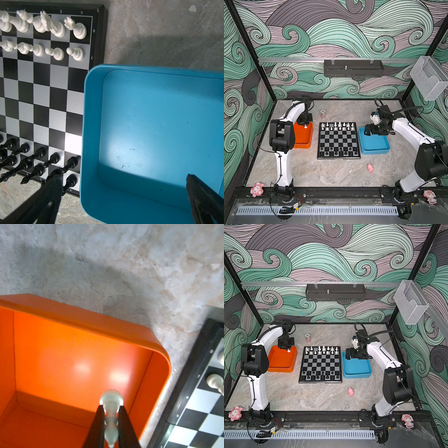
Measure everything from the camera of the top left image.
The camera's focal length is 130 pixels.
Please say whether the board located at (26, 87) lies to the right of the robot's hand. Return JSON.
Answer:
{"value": false}
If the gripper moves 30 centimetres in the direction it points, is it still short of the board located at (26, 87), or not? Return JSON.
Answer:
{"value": false}
